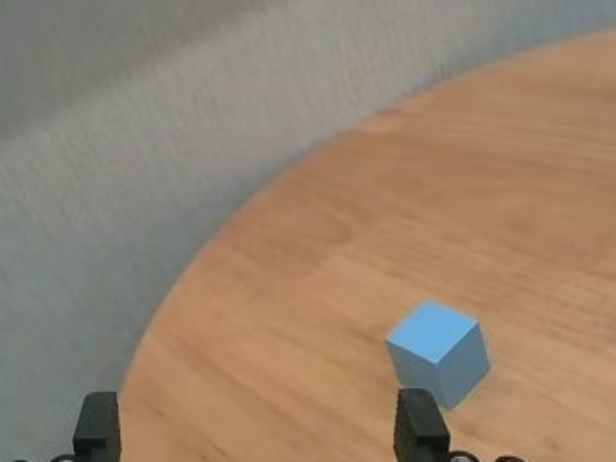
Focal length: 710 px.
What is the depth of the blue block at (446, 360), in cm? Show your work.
Physical size ≈ 4.2 cm
Edges: (404, 319), (473, 387)
Size in the image = √((473 - 404)² + (387 - 319)²) = 97 px
Depth = focal length · physical size / size in the image = 710 · 4.2 / 97 = 30.7 cm
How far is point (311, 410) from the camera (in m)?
0.34
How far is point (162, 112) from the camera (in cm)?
50.6
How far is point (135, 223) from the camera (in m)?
0.53
